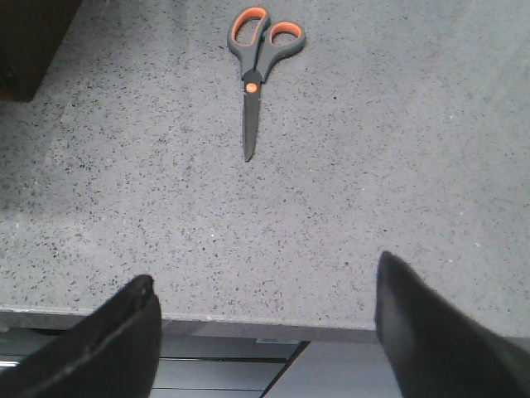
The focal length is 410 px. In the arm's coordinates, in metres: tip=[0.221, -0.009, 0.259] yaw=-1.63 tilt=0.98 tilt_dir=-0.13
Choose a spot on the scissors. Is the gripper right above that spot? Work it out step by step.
Scissors: at (258, 55)
Spot straight below the gripper: (247, 395)
Error right in the image ~ 0.006 m
Error up in the image ~ 0.301 m
Image right, in the arm's axes = (cos(yaw), sin(yaw)) = (cos(-1.63), sin(-1.63)) = (-0.059, -0.998)
Image up, in the arm's axes = (-sin(yaw), cos(yaw)) = (0.998, -0.059)
Move = error right * image right + error up * image up = 0.006 * (-0.059, -0.998) + 0.301 * (0.998, -0.059) = (0.300, -0.024) m
New position = tip + move = (0.221, -0.009) + (0.300, -0.024) = (0.521, -0.033) m
Distance to move = sqrt(0.300**2 + (-0.024)**2) = 0.301 m
Lined up (within 0.02 m)? 0.301 >= 0.02, so no
